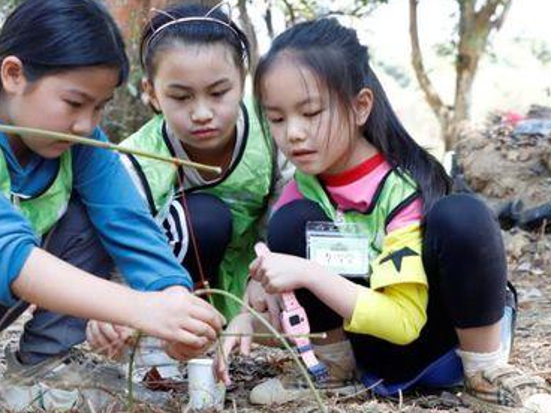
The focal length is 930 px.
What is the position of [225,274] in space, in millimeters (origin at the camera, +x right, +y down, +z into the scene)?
(-124, 168, 2281)

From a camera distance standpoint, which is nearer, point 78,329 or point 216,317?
point 216,317

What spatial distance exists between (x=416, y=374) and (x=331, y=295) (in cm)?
30

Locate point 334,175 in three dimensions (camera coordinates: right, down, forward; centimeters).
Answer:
(12, -6, 190)

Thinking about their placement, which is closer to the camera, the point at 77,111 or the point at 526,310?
the point at 77,111

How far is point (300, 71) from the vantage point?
1805 mm

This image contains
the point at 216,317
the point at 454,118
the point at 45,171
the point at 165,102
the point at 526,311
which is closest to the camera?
the point at 216,317

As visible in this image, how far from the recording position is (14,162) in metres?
1.66

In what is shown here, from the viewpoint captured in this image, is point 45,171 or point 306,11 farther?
point 306,11

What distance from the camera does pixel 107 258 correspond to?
1.87 meters

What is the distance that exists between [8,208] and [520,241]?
109 inches

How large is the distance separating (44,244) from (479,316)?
839 mm

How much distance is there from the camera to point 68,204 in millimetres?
1810

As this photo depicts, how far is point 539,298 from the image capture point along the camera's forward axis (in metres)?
3.15

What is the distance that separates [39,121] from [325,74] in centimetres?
56

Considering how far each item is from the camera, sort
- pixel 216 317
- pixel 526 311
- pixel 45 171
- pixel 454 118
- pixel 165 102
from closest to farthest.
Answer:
pixel 216 317 < pixel 45 171 < pixel 165 102 < pixel 526 311 < pixel 454 118

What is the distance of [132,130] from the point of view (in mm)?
4599

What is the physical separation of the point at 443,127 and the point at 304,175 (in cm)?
892

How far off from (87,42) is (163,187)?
0.63m

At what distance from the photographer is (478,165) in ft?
16.1

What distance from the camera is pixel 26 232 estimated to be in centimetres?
143

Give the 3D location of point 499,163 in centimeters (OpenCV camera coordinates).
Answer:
(113, -22, 481)

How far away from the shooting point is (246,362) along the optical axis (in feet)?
7.46
